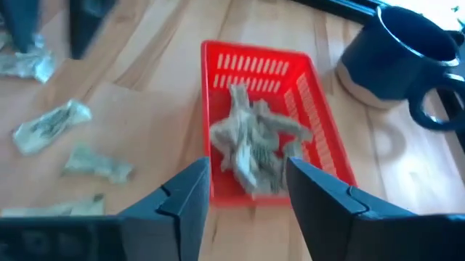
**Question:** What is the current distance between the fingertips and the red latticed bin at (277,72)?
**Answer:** 168 mm

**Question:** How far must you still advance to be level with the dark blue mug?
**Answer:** 166 mm

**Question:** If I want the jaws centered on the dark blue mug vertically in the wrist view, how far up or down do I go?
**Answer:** 39 mm up

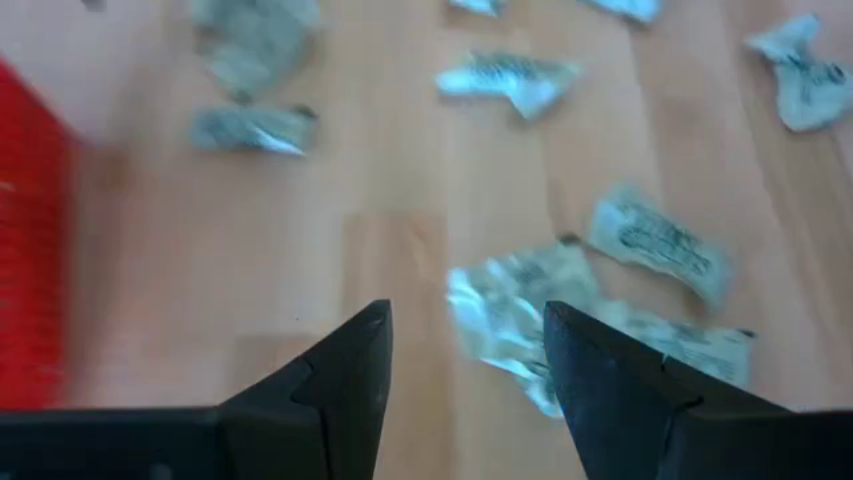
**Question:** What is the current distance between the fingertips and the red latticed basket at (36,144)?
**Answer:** 193 mm

